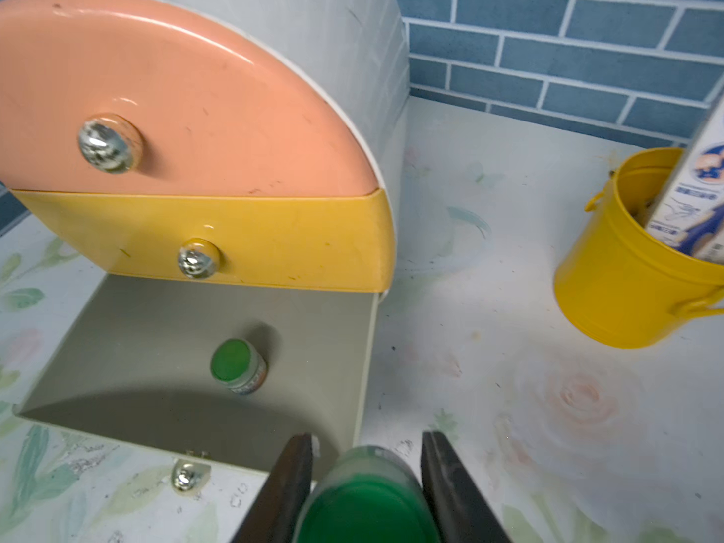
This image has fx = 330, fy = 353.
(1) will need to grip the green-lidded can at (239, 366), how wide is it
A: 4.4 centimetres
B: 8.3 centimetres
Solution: A
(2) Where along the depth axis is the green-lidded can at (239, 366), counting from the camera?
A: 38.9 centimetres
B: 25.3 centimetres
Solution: B
